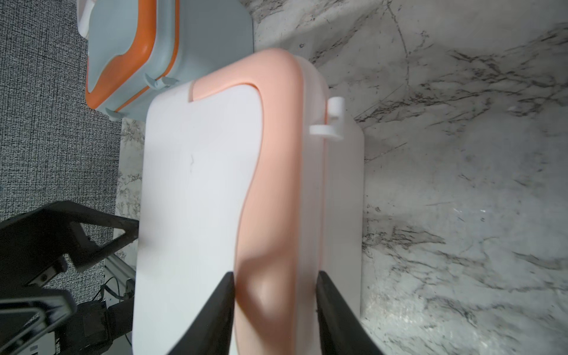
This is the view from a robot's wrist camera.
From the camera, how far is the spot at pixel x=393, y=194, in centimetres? About 19.4 cm
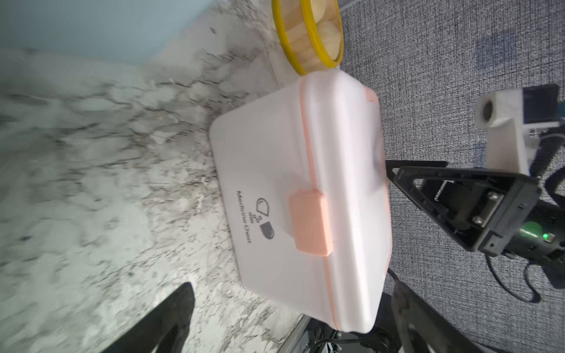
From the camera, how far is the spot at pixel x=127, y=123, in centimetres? About 15.9 cm
